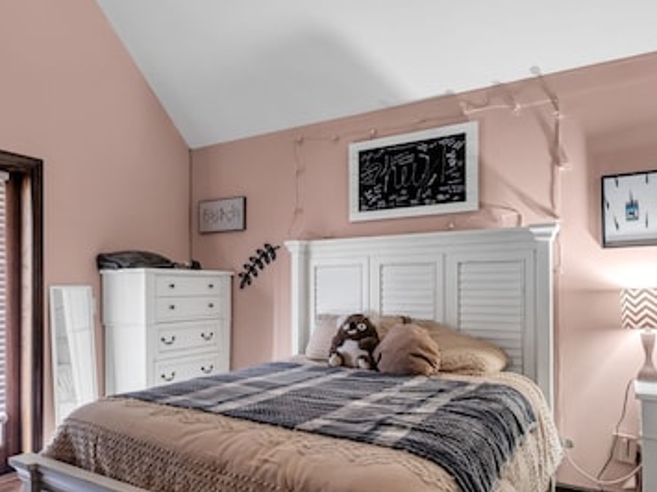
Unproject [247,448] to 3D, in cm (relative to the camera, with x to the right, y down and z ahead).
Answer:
(-24, 59, 144)

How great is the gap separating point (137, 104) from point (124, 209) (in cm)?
84

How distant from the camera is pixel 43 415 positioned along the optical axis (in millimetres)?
2983

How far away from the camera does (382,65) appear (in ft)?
11.2

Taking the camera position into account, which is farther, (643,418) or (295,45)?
(295,45)

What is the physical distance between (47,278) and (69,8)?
1811 millimetres

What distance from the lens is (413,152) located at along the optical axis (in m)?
3.51

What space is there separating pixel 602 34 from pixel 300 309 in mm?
2266

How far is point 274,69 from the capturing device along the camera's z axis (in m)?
3.62

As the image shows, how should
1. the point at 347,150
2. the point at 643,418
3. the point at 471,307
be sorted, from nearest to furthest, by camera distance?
the point at 643,418 → the point at 471,307 → the point at 347,150

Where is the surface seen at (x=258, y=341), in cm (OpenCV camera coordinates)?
(-56, 74, 393)

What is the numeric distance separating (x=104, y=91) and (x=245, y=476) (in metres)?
3.14

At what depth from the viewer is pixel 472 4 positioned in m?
2.99

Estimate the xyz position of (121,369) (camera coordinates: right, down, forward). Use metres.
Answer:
(-1.43, 0.85, 3.33)

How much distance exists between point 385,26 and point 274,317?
2.06 m

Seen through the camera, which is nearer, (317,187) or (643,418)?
(643,418)

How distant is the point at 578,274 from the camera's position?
3036 mm

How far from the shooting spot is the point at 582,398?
299 centimetres

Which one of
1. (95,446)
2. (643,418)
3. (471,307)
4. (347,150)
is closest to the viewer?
(95,446)

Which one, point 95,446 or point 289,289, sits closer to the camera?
point 95,446

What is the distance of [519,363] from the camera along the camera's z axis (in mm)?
3001

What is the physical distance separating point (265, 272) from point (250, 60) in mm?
1513

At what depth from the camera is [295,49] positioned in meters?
3.47
